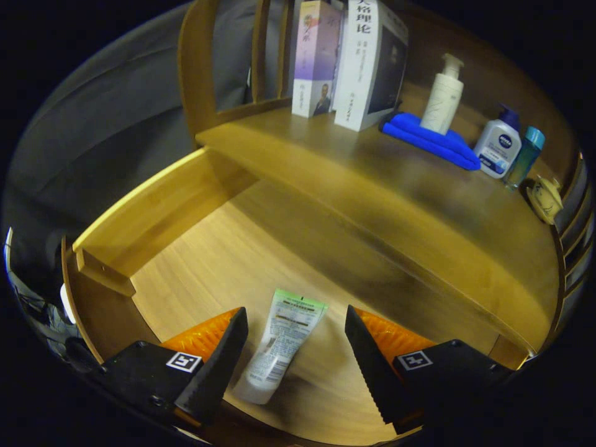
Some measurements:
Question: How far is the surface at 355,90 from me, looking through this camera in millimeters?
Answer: 162 millimeters.

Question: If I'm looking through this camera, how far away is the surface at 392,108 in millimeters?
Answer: 226 millimeters.

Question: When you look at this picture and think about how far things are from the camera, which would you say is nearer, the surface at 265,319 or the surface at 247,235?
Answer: The surface at 265,319.

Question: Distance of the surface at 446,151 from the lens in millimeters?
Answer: 173 millimeters.

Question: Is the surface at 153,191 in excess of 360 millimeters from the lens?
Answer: No.

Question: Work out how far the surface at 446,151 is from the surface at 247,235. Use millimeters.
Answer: 262 millimeters.

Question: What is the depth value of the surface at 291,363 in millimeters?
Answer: 148 millimeters.

